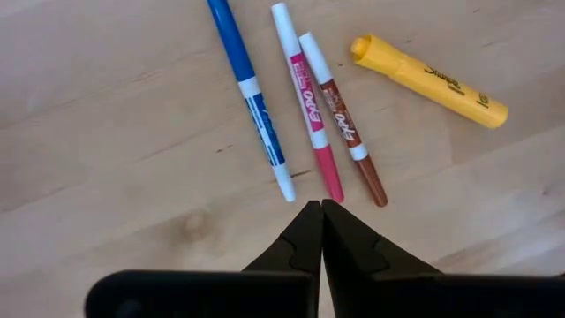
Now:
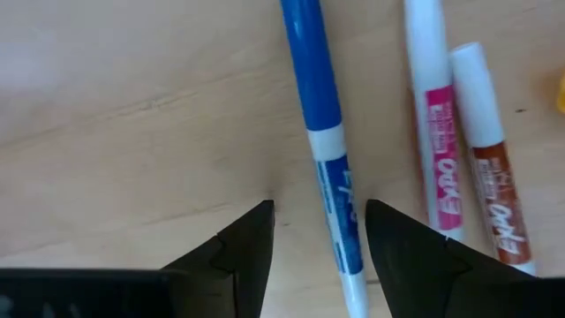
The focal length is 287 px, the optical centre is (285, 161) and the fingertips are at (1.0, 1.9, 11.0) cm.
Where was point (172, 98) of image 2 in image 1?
[152, 73]
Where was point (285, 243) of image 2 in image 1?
[232, 159]
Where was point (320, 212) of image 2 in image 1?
[253, 132]
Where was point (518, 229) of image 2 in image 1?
[350, 125]
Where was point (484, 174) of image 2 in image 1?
[327, 98]
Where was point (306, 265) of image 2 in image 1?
[247, 172]
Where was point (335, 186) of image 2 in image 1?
[261, 110]
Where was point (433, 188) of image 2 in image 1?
[304, 108]
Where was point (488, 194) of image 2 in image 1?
[332, 109]
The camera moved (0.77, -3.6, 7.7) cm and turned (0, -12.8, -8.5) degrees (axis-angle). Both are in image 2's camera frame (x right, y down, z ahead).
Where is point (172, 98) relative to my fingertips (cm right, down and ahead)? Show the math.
Match in image 1: (152, 73)
Lens distortion: small
With the camera's turn undone = (152, 73) rotated by (0, 12.8, 8.5) degrees = (237, 66)
Disparity in x = 237 - 172 = 65 px
Pixels from centre = 237 - 285 = -48 px
Depth = (focal length × move right - pixels from centre × move ahead) / disparity = (287 × 0.77 - (-48) × 7.7) / 65 = (220.99 - (-369.6)) / 65 = 590.59 / 65 = 9.1 cm
Right of the camera = (x - centre x) × depth / focal length = (172 - 285) × 9.1 / 287 = -3.6 cm
Down from the camera = (y - centre y) × depth / focal length = (98 - 161) × 9.1 / 287 = -2.0 cm
From the fingertips = (right, down, depth) - fingertips = (-3.6, -2.0, 9.1) - (1.0, 1.9, 11.0) = (-4.6, -3.9, -1.9) cm
Between the fingers? no
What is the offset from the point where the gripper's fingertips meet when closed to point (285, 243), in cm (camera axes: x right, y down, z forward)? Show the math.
Match in image 1: (232, 159)
Lens distortion: small
With the camera's turn undone = (232, 159) rotated by (0, 12.8, 8.5) degrees = (297, 156)
Disparity in y = 156 - 243 = -87 px
Pixels from centre = 156 - 161 = -5 px
Depth = (focal length × move down - pixels from centre × move ahead) / disparity = (287 × (-3.6) - (-5) × 7.7) / (-87) = (-1033.2 - (-38.5)) / (-87) = -994.7 / (-87) = 11.4 cm
Right of the camera = (x - centre x) × depth / focal length = (285 - 285) × 11.4 / 287 = 0.0 cm
Down from the camera = (y - centre y) × depth / focal length = (243 - 161) × 11.4 / 287 = 3.3 cm
From the fingertips = (right, down, depth) - fingertips = (0.0, 3.3, 11.4) - (1.0, 1.9, 11.0) = (-1.0, 1.4, 0.4) cm
Between the fingers? maybe
